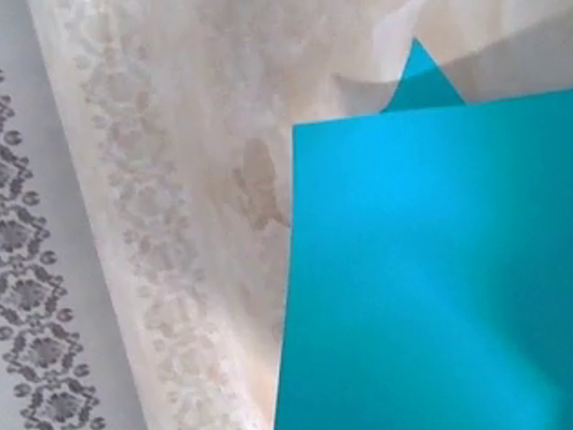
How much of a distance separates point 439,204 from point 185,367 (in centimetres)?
34.3

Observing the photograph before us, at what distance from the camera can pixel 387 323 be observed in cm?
11.4

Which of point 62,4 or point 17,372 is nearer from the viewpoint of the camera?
point 62,4

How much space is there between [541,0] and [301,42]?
0.256 ft

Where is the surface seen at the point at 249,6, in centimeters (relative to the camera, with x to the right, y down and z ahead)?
(-0.9, -5.3, 18.6)

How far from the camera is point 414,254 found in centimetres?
11.0

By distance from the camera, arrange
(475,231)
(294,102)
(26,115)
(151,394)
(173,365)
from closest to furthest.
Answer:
(475,231), (294,102), (173,365), (151,394), (26,115)

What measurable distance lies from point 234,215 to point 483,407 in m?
0.157

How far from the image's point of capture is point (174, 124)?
29.1 centimetres

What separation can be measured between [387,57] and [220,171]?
0.416 ft

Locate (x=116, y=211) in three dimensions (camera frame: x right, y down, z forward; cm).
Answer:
(-11.6, -0.2, 51.9)

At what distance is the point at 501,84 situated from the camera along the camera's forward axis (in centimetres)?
10.1

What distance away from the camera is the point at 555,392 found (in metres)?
0.088

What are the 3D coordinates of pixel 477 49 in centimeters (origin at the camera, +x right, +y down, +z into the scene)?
(2.8, -2.5, 10.4)

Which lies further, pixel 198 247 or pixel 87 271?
pixel 87 271

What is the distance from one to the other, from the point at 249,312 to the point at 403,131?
16.2 cm

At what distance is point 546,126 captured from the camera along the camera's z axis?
8.6 cm

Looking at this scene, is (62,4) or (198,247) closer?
(198,247)

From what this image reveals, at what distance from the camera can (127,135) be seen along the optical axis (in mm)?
397

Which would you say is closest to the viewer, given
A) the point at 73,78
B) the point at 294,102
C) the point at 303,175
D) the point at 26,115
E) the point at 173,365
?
the point at 303,175

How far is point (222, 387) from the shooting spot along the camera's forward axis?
342 mm

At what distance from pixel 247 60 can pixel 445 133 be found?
104 millimetres

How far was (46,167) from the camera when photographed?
2.391 ft
